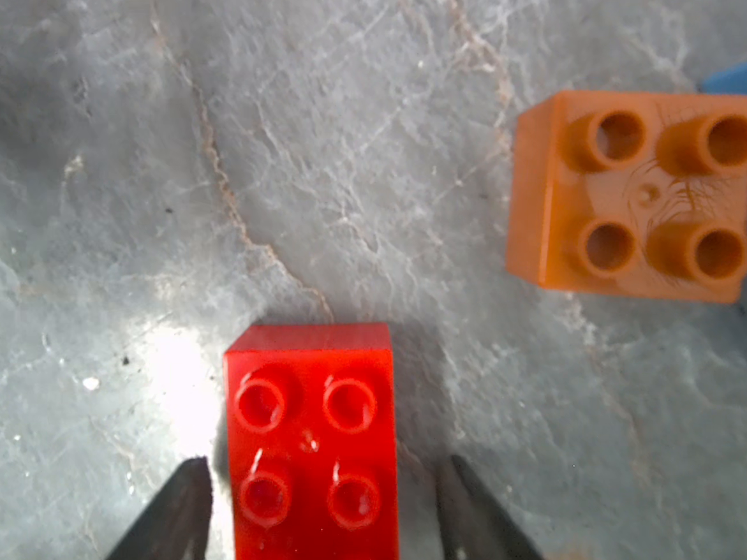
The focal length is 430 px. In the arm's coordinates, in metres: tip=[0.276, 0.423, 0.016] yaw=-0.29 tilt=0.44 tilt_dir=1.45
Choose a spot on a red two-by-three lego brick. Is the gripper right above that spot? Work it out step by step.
Red two-by-three lego brick: at (311, 416)
Where the gripper would land: (324, 479)
Gap right in the image ≈ -0.002 m
Gap up in the image ≈ 0.020 m
Image right, in the arm's axes = (cos(yaw), sin(yaw)) = (cos(-0.29), sin(-0.29)) = (0.958, -0.286)
Image up, in the arm's axes = (-sin(yaw), cos(yaw)) = (0.286, 0.958)
Move = gap right × image right + gap up × image up = -0.002 × (0.958, -0.286) + 0.020 × (0.286, 0.958) = (0.004, 0.020) m
Goal = tip + move = (0.276, 0.423) + (0.004, 0.020) = (0.280, 0.443) m
Distance to move = √(0.004² + 0.020²) = 0.02040 m
Lined up (within 0.02 m)? 0.02040 ≥ 0.02, so no
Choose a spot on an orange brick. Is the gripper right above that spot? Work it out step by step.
Orange brick: at (635, 198)
Where the gripper would land: (324, 479)
Gap right in the image ≈ 0.052 m
Gap up in the image ≈ 0.058 m
Image right, in the arm's axes = (cos(yaw), sin(yaw)) = (cos(-0.29), sin(-0.29)) = (0.958, -0.286)
Image up, in the arm's axes = (-sin(yaw), cos(yaw)) = (0.286, 0.958)
Move = gap right × image right + gap up × image up = 0.052 × (0.958, -0.286) + 0.058 × (0.286, 0.958) = (0.066, 0.041) m
Goal = tip + move = (0.276, 0.423) + (0.066, 0.041) = (0.342, 0.464) m
Distance to move = √(0.066² + 0.041²) = 0.078 m
Lined up (within 0.02 m)? 0.078 ≥ 0.02, so no
